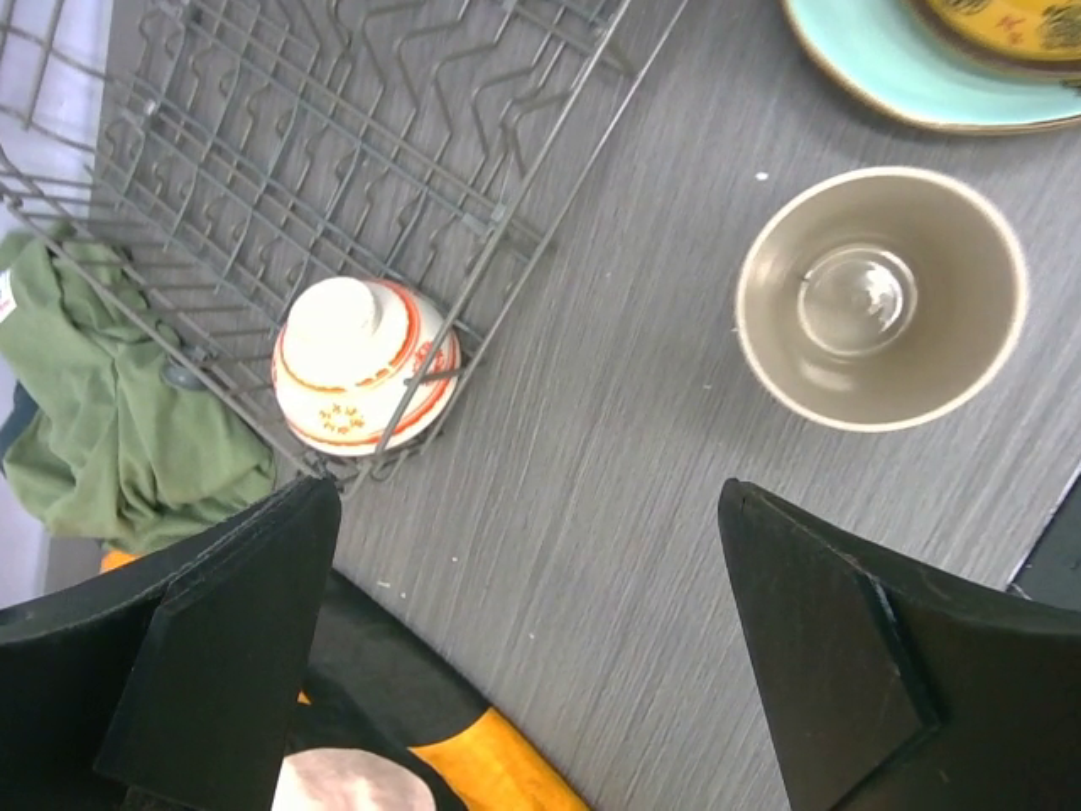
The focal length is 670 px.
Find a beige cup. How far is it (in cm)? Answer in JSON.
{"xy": [884, 291], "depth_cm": 32.9}
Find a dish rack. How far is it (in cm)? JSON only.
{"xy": [282, 144], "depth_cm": 45.1}
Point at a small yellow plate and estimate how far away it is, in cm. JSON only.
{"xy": [1022, 34], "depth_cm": 26.8}
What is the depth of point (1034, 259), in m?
0.303
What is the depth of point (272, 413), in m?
0.502
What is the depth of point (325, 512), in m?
0.139
